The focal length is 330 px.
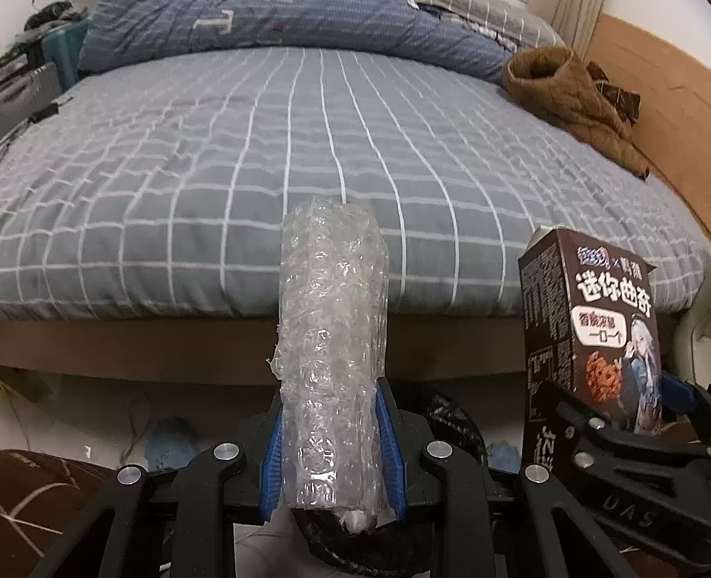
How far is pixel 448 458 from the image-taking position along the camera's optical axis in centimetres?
7.0

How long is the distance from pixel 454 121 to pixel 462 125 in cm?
1.5

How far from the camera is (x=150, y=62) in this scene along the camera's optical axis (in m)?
0.697

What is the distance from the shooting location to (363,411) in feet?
0.331

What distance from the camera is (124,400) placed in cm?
58.1

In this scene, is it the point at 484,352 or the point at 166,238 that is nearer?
the point at 166,238

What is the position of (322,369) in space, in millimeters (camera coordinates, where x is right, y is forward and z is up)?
(-11, 102, -26)

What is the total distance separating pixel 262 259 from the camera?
0.795 ft

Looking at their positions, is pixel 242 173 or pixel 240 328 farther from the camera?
pixel 240 328

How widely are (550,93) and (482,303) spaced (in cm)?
73.5

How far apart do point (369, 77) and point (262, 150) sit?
0.466 metres

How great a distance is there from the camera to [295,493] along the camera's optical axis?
0.082m

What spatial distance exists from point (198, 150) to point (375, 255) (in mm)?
268

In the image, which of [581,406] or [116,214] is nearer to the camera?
[581,406]

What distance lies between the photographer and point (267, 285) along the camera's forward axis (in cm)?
24.4

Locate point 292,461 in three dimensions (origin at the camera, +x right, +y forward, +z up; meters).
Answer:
(-0.019, 0.087, -0.052)

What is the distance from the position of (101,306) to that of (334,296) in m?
0.251

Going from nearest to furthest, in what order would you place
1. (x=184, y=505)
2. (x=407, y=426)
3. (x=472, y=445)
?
(x=184, y=505)
(x=407, y=426)
(x=472, y=445)

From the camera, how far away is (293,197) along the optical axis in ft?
0.860

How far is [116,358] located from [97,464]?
1.381ft

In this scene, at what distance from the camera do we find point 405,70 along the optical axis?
0.751 metres

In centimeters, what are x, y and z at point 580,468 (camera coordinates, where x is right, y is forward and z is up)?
(7.9, 7.8, -5.8)

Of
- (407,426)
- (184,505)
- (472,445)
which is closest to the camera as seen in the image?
(184,505)
